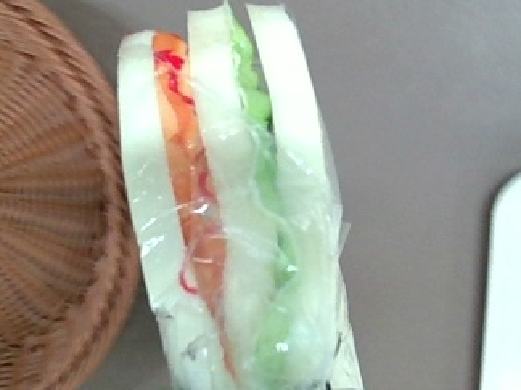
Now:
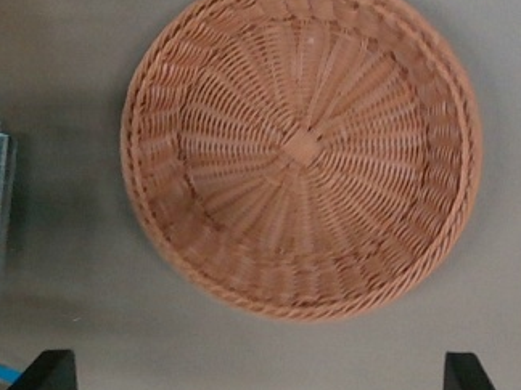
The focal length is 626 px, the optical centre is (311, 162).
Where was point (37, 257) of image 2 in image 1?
out of view
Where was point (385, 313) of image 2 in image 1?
out of view
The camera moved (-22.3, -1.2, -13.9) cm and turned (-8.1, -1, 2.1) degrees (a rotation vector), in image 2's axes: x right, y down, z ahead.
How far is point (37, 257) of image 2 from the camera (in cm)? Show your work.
In image 1: out of view, so can't triangulate
Depth: about 60.7 cm
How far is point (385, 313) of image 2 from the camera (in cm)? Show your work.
In image 1: out of view, so can't triangulate
Depth: about 59.4 cm
